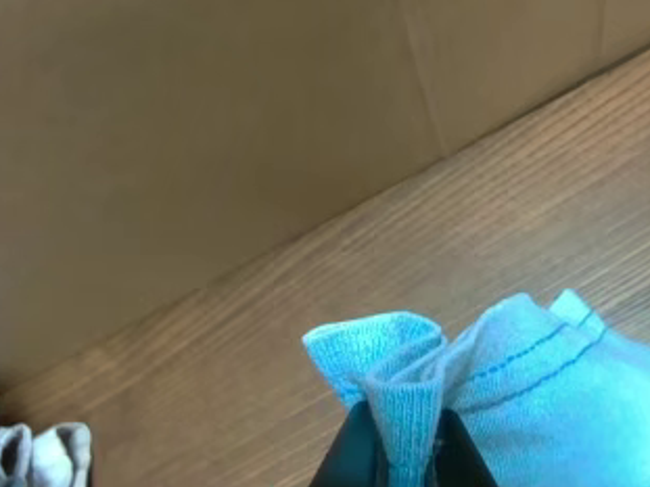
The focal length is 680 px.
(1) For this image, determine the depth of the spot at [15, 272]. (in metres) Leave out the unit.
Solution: 0.415
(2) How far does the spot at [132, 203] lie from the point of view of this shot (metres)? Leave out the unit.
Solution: 0.404
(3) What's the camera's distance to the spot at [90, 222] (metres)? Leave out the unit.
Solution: 0.405
